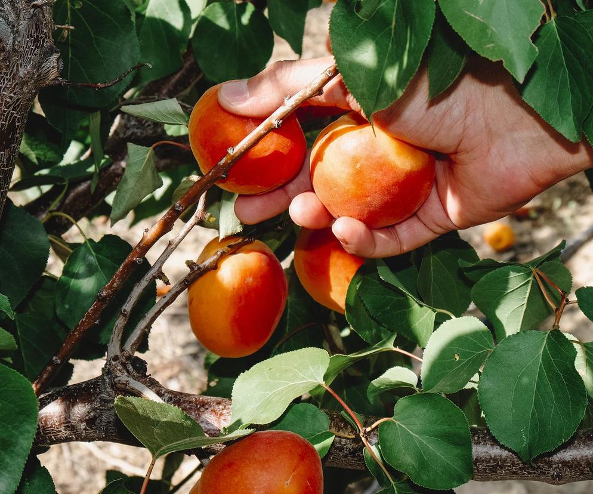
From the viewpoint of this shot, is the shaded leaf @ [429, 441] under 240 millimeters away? no
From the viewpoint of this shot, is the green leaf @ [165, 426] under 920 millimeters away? yes
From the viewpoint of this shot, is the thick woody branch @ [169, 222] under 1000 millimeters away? yes
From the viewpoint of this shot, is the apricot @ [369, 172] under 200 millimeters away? no
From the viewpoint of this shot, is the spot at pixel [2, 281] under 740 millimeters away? yes
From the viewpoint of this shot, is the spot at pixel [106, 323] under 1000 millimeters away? yes
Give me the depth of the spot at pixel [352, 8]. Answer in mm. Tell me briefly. The spot at pixel [352, 8] sits about 390 millimeters away.
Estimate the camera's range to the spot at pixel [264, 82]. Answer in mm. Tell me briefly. Around 464 millimeters.
